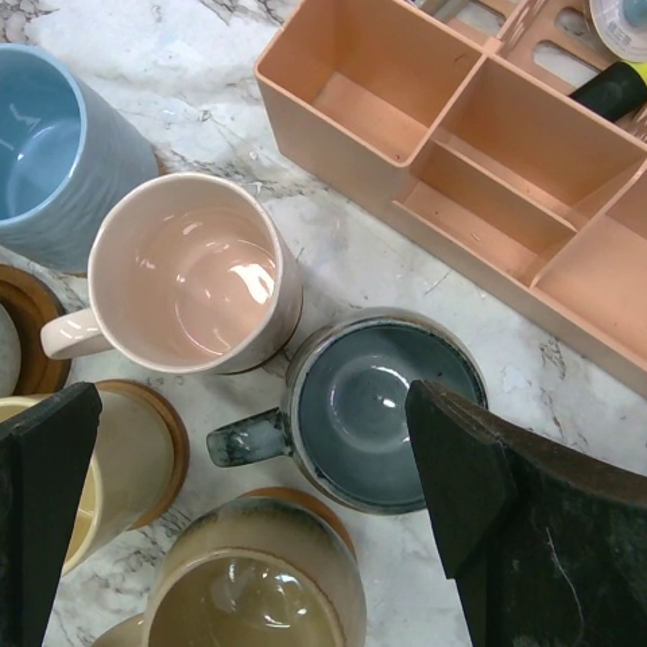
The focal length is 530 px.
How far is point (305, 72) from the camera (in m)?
0.285
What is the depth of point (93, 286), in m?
0.233
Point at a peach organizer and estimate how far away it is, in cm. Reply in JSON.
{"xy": [454, 154], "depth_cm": 25.1}
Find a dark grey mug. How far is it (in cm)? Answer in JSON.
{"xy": [337, 423], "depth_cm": 29.6}
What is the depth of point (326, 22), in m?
0.265
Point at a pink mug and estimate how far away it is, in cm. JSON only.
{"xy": [197, 293], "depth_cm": 31.7}
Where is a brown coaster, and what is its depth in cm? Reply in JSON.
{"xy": [28, 302], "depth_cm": 32.8}
